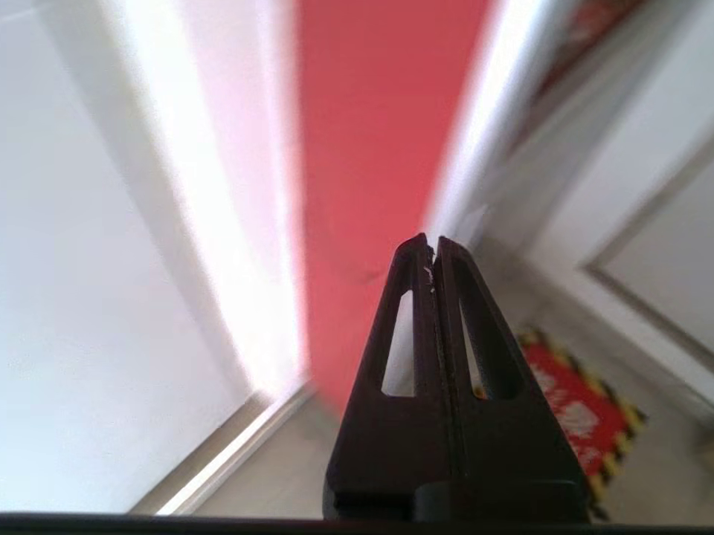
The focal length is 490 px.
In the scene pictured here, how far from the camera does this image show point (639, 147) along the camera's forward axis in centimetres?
89.7

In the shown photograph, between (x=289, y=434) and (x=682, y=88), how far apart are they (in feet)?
3.523

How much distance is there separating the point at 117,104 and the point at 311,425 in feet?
3.176

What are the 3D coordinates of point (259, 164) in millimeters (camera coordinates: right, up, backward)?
(-90, 96, -460)

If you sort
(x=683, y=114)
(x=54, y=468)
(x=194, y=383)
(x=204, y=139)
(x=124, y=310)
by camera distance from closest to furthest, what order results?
(x=204, y=139), (x=124, y=310), (x=54, y=468), (x=194, y=383), (x=683, y=114)

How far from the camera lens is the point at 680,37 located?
0.738m

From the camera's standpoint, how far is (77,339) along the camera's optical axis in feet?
1.535

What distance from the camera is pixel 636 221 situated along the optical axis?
101.1 centimetres

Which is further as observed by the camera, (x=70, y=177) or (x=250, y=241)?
(x=250, y=241)

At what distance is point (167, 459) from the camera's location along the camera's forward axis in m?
0.799

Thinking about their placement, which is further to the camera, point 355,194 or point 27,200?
point 355,194

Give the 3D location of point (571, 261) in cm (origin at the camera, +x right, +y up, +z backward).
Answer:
(54.8, 1.6, -120.4)

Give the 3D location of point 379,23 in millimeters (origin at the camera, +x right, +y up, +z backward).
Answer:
(13, 144, -286)

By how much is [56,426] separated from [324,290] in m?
0.316

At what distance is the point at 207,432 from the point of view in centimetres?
84.8

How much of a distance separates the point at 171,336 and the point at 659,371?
130.8 centimetres

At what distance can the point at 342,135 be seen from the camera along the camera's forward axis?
378mm

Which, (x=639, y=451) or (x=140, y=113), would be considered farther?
(x=639, y=451)

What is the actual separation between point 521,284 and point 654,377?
455 millimetres

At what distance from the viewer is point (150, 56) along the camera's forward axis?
1.061 ft

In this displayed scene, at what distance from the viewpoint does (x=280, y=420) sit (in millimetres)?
1028

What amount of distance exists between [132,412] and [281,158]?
0.386 metres

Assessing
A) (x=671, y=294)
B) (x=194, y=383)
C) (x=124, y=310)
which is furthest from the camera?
(x=671, y=294)
